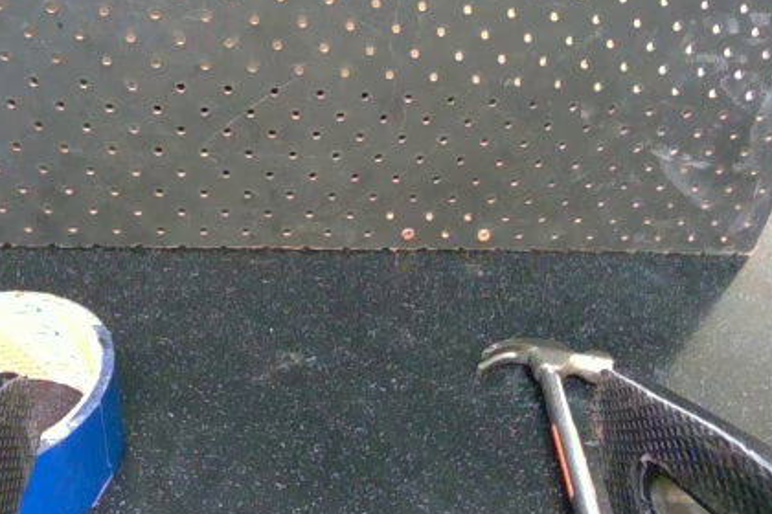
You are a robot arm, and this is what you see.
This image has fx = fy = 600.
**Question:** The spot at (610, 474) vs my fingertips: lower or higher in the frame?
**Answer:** The spot at (610, 474) is lower in the frame.

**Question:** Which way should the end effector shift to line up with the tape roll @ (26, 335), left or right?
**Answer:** Left, as far as I can tell.

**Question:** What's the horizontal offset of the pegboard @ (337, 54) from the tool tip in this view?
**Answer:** About 0.7 centimetres right.

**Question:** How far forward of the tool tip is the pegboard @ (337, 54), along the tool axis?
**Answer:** Around 25.1 centimetres to go.

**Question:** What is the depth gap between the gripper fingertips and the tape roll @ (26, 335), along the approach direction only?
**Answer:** 12.3 centimetres forward.

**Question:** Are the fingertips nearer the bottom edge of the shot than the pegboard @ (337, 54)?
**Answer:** Yes.

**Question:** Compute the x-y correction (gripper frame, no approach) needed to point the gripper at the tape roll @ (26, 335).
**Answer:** Go 12.6 centimetres left and 10.1 centimetres down.

